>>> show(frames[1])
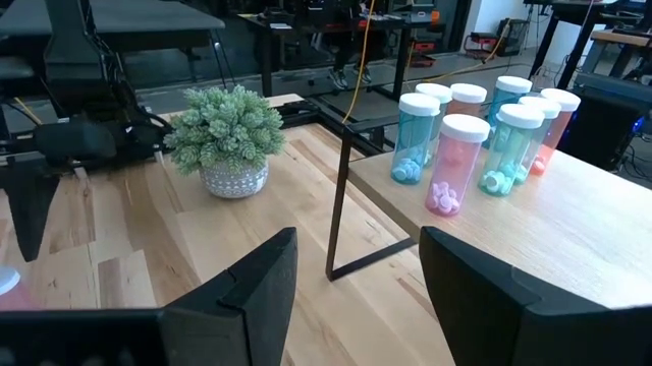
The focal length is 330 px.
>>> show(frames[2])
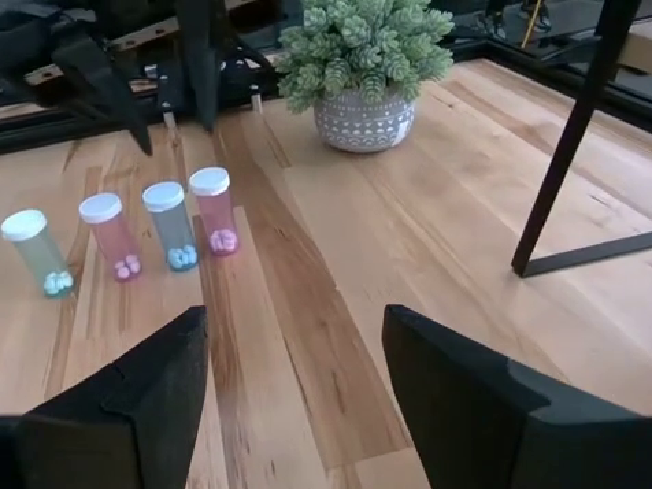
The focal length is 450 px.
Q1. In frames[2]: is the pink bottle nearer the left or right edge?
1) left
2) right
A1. 1

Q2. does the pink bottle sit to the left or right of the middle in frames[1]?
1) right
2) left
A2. 1

